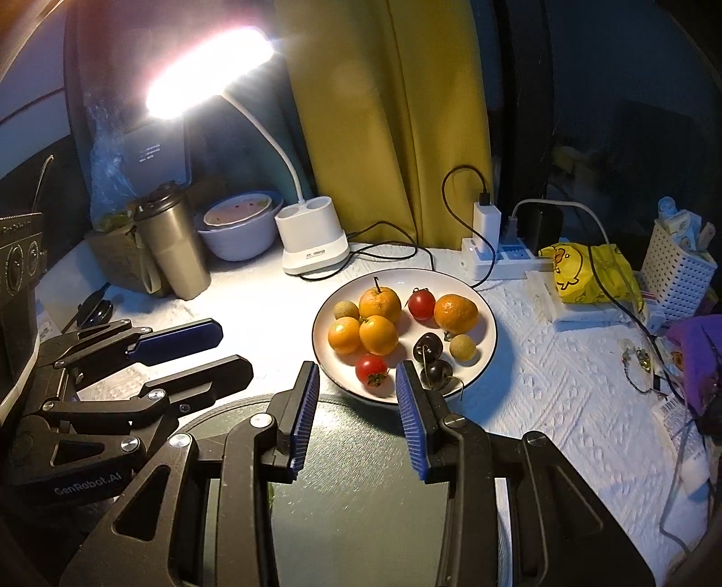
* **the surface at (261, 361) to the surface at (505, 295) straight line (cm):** 28.9
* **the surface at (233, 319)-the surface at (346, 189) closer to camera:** surface at (233, 319)
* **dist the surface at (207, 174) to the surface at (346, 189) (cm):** 28.6
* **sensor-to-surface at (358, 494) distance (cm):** 16.2
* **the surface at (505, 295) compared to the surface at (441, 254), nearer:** surface at (505, 295)
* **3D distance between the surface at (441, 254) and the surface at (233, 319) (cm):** 30.1
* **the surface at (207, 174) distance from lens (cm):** 44.2
